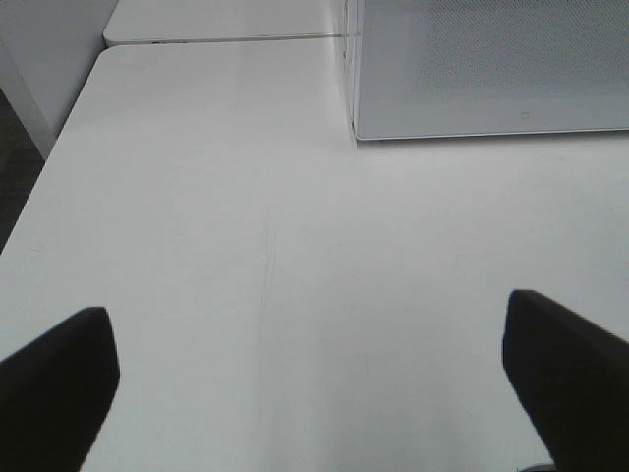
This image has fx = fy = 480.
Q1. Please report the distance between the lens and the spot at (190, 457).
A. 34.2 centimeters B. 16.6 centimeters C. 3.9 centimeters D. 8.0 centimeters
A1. A.

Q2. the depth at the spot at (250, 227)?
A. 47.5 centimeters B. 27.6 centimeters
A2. A.

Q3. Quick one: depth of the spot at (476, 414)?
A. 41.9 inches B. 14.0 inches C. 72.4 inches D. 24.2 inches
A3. B.

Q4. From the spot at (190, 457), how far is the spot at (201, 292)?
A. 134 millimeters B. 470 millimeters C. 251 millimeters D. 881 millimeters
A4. A.

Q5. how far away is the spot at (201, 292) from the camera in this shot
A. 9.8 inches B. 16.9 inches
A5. B.

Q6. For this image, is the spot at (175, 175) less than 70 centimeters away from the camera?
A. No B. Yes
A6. B.

